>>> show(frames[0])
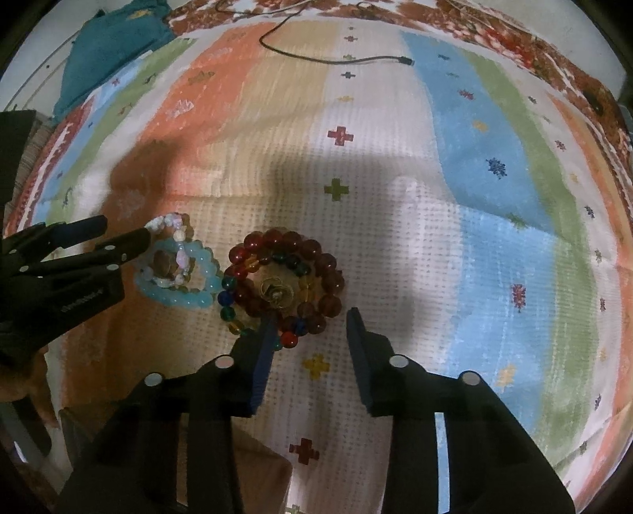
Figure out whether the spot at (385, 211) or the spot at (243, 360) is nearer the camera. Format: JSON {"result": "spot at (243, 360)"}
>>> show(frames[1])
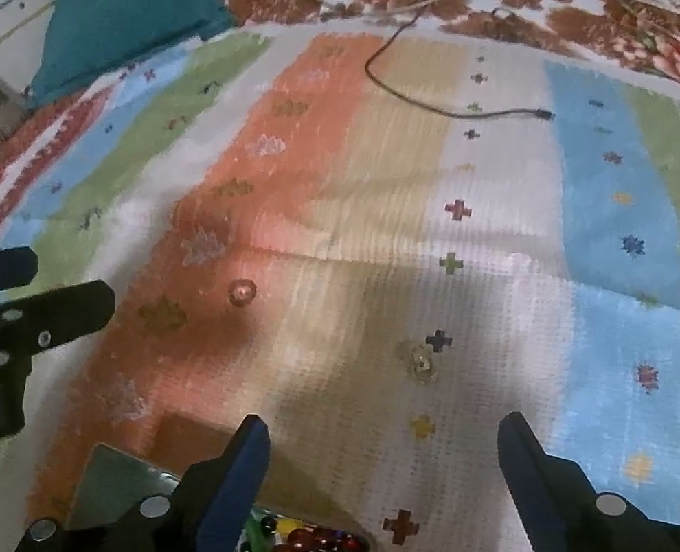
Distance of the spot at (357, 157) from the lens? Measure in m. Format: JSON {"result_m": 0.366}
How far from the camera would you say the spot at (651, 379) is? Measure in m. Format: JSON {"result_m": 0.207}
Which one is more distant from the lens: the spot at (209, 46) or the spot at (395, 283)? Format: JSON {"result": "spot at (209, 46)"}
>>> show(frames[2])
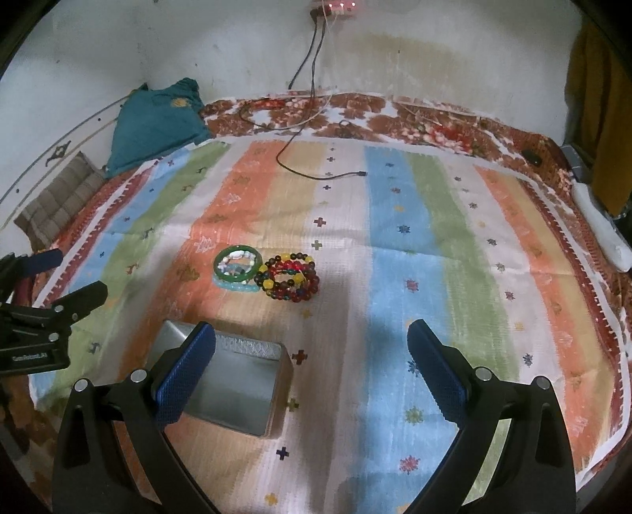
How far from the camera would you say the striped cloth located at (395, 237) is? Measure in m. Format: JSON {"result_m": 0.378}
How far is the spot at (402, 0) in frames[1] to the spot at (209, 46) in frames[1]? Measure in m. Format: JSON {"result_m": 0.322}
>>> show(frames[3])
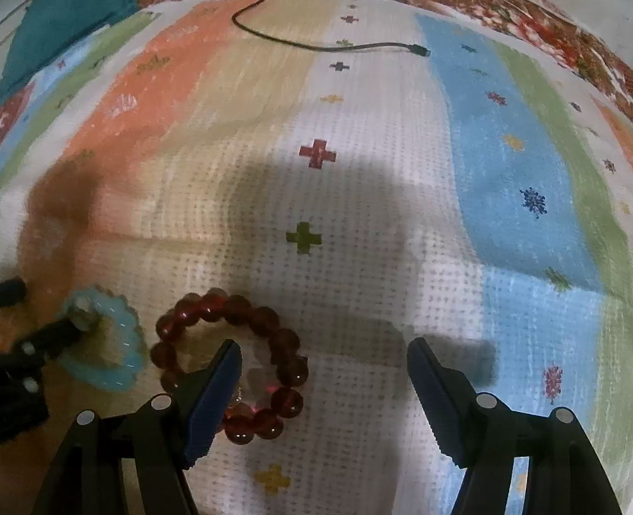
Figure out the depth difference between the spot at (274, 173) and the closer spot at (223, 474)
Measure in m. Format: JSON {"result_m": 0.054}
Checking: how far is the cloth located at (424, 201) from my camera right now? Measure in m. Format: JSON {"result_m": 0.145}
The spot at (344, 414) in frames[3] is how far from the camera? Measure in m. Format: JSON {"result_m": 0.107}
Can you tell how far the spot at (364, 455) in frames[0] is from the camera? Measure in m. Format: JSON {"result_m": 0.108}
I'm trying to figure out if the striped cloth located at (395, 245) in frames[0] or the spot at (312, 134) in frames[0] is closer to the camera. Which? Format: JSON {"result": "striped cloth located at (395, 245) in frames[0]"}
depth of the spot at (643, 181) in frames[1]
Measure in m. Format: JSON {"result_m": 0.317}
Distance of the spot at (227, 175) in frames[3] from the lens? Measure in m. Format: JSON {"result_m": 0.150}
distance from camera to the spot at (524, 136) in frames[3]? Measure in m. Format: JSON {"result_m": 0.178}
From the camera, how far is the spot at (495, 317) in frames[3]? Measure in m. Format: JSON {"result_m": 0.114}
